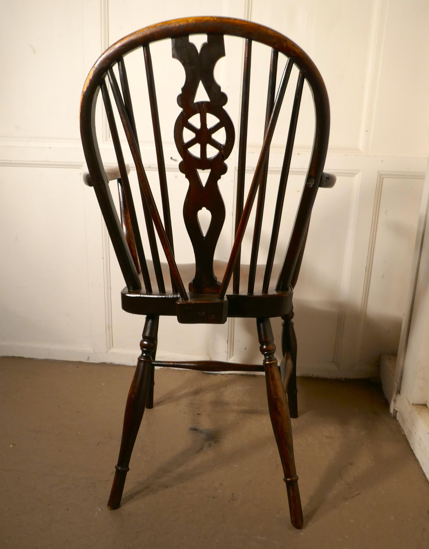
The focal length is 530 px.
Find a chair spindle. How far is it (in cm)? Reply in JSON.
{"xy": [241, 157], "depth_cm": 99.0}
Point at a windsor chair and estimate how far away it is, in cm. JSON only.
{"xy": [210, 197], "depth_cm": 103.0}
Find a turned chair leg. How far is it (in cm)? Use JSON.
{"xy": [281, 419], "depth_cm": 113.8}
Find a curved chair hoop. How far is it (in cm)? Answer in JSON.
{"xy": [261, 166], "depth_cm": 99.6}
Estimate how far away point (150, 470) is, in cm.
133.3
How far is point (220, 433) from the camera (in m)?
1.498
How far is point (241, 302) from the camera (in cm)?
114.1
